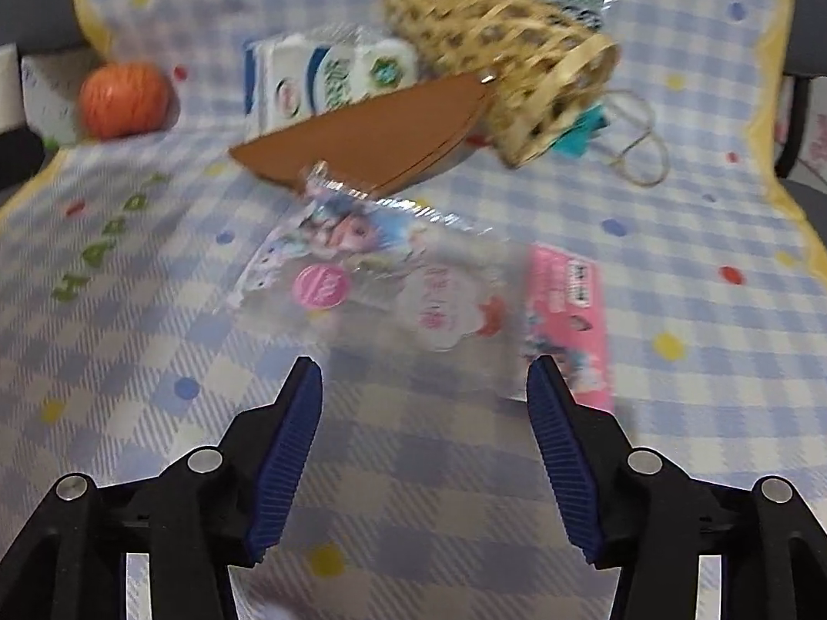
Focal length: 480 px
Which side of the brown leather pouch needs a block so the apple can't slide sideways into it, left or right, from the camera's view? Left.
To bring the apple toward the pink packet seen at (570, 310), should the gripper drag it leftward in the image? No.
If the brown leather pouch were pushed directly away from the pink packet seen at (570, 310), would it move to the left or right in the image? Left.
